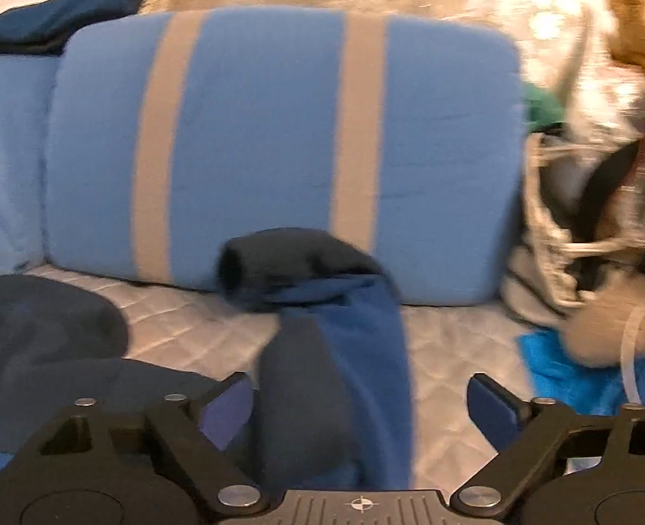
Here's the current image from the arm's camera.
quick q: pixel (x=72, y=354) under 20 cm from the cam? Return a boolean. False
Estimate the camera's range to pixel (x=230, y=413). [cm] Around 11.0 cm.
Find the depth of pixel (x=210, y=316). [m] Pixel (x=210, y=316) sits about 0.416 m away.
